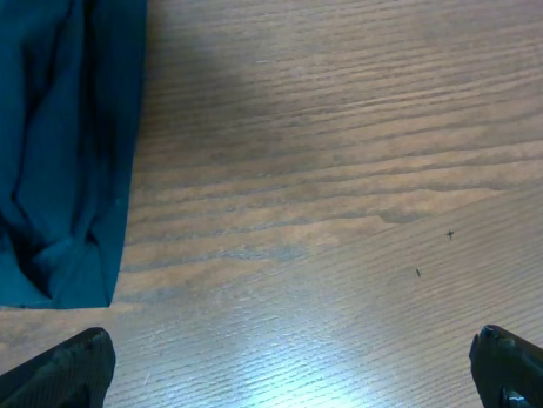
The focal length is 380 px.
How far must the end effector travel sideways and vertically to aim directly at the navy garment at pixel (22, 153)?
Approximately 0.12 m left and 0.02 m up.

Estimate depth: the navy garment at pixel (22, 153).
The navy garment at pixel (22, 153) sits about 0.17 m away.

